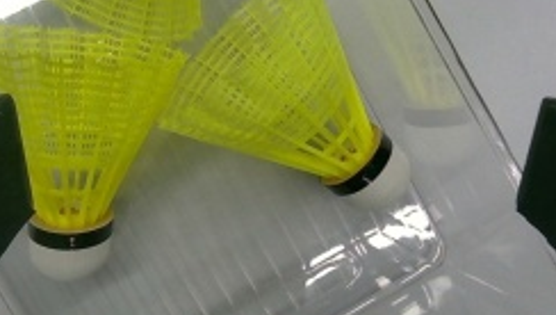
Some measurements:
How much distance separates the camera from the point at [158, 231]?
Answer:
about 18.3 cm
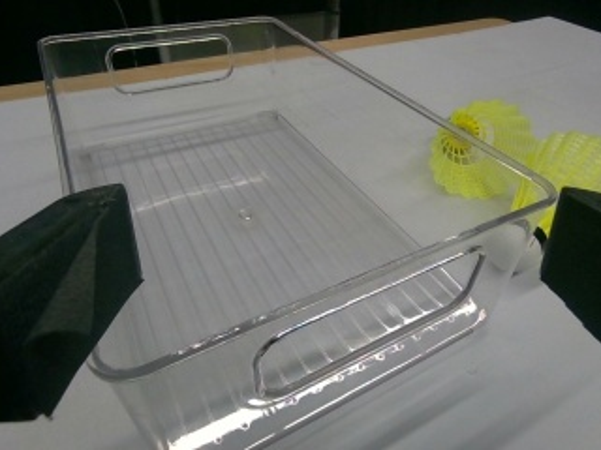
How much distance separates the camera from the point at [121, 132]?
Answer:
about 32.0 cm
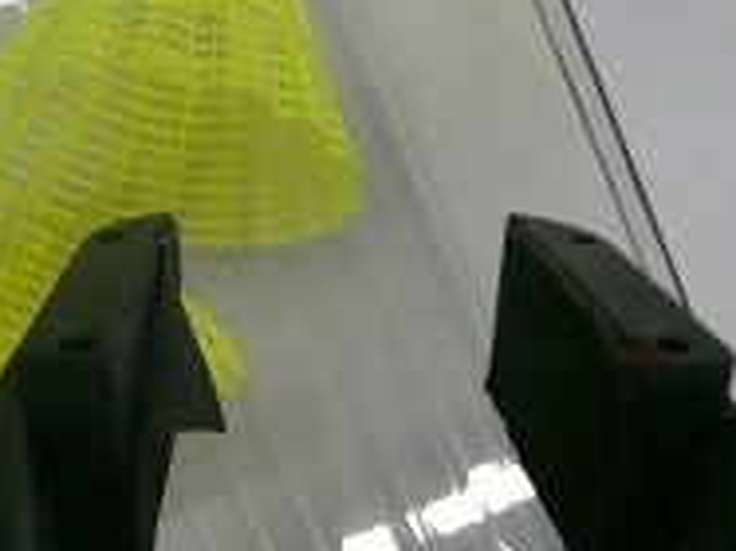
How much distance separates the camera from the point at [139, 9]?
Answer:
about 12.9 cm
